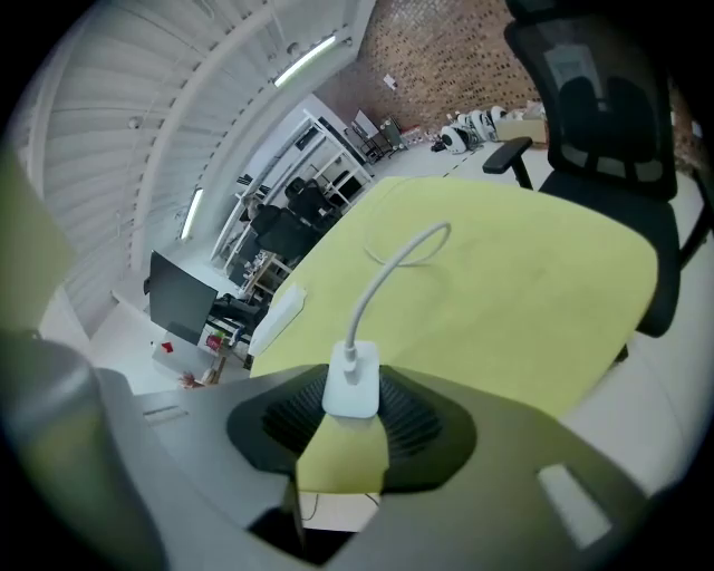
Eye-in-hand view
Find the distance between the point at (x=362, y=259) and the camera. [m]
0.279
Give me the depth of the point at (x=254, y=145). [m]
2.587
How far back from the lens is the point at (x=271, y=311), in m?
0.391
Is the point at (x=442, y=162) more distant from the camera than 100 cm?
Yes.
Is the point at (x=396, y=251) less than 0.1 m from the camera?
No.
